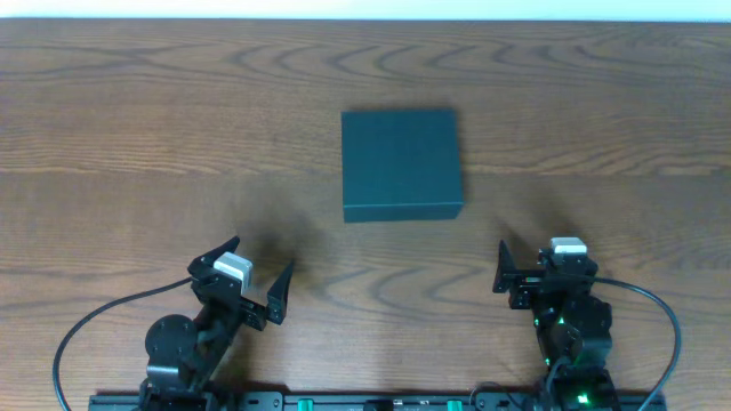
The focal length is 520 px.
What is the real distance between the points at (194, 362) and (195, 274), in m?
0.15
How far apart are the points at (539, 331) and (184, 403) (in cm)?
47.1
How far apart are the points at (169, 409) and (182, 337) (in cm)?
9.8
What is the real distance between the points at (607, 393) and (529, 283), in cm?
16.7
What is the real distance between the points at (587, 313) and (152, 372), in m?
0.50
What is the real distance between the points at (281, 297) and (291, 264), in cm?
6.3
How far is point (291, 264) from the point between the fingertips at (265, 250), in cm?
4.8
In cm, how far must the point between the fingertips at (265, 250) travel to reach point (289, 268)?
5.2
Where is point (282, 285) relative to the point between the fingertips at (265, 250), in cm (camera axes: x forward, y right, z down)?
-5.3, 3.3, 4.3
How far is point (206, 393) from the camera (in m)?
0.62
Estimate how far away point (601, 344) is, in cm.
60.4
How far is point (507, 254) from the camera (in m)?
0.78
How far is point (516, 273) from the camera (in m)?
0.74
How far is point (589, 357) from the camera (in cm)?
62.5
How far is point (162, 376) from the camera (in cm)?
55.9
